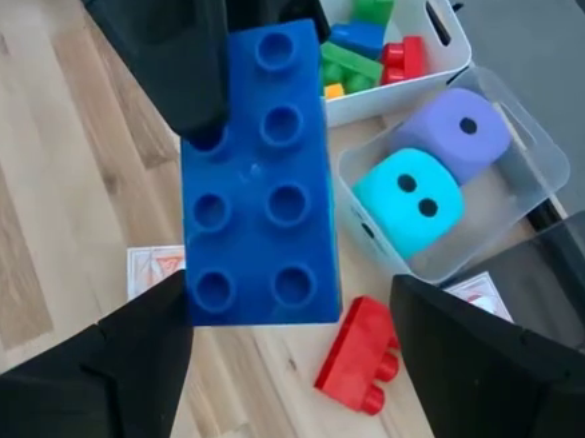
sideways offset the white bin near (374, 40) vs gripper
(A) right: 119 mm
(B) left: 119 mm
A
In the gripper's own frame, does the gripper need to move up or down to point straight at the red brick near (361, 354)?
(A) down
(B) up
A
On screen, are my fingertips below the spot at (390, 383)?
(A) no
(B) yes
A
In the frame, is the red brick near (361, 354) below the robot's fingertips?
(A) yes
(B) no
A
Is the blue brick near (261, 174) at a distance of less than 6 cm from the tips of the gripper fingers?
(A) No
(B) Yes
B
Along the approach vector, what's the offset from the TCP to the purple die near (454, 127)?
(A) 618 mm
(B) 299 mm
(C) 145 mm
B
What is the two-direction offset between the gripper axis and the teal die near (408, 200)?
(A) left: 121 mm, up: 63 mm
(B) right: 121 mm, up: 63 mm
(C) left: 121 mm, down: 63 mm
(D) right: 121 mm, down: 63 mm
D
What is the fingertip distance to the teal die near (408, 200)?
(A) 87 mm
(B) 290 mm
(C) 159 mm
B
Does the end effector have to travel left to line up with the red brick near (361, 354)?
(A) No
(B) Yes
A
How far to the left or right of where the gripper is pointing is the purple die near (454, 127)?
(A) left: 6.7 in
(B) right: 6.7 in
B
